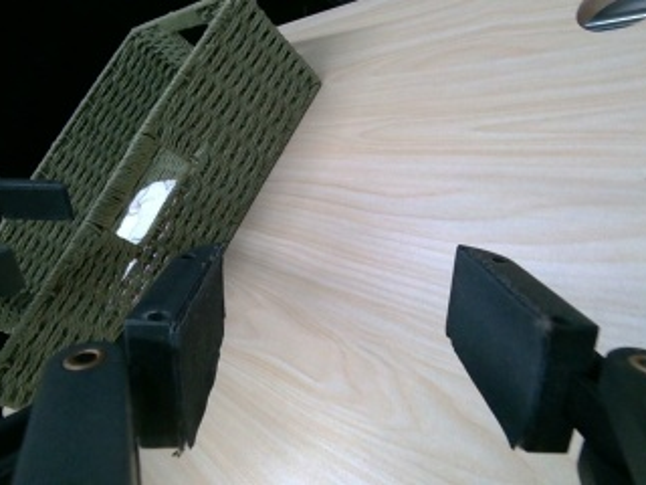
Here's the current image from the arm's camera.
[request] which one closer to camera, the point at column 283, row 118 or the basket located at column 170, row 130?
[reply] The basket located at column 170, row 130.
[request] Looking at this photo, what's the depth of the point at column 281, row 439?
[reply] 27.4 cm.
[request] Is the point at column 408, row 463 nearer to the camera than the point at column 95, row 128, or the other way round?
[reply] The point at column 408, row 463.
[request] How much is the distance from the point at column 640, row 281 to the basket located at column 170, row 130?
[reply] 32.2 cm.
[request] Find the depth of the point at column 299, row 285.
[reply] 32.5 cm.
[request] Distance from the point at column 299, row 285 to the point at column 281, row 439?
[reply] 10.6 cm.
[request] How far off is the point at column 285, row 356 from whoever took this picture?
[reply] 30.2 cm.
